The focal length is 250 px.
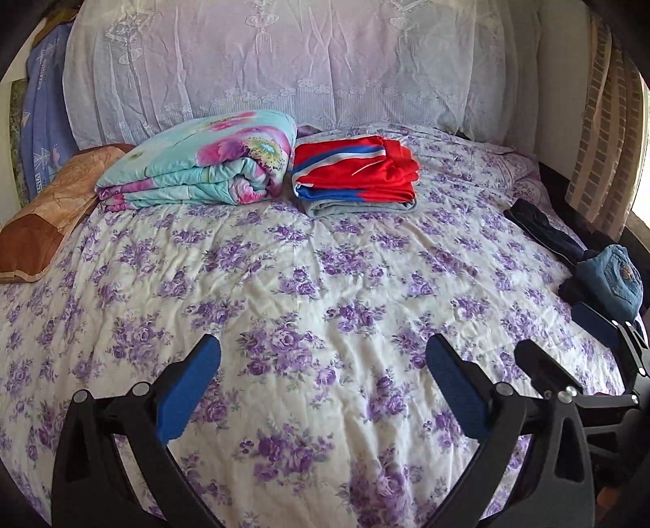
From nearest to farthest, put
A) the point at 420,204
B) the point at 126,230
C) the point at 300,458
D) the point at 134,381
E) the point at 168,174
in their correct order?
the point at 300,458 < the point at 134,381 < the point at 126,230 < the point at 168,174 < the point at 420,204

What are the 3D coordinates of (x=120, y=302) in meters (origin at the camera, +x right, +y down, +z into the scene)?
(-0.247, 0.042, 0.230)

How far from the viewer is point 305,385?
0.191 m

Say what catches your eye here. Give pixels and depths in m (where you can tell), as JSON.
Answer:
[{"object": "brown pillow", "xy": [49, 207]}, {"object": "folded grey garment", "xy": [357, 207], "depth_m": 0.450}, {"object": "purple-flowered sheet", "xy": [325, 284], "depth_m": 0.299}, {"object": "lace-covered headboard", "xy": [309, 61]}, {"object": "folded turquoise floral quilt", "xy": [202, 162], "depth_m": 0.385}]

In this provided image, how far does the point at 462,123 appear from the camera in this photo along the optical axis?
0.677 meters

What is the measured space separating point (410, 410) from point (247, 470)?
0.143m

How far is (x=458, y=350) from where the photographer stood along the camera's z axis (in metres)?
0.234

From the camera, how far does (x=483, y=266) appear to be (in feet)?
1.152

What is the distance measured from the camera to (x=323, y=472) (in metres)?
0.133

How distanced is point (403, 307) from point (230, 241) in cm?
24.5

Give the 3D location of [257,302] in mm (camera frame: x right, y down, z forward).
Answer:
(-68, 36, 255)

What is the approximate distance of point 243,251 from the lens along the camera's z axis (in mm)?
319

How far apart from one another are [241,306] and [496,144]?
3.431 ft

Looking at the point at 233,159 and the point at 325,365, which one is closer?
the point at 325,365

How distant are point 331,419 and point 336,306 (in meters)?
0.132

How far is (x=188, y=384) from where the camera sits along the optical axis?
2.97 inches

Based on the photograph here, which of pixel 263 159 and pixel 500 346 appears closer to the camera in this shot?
pixel 500 346

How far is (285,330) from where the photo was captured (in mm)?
232
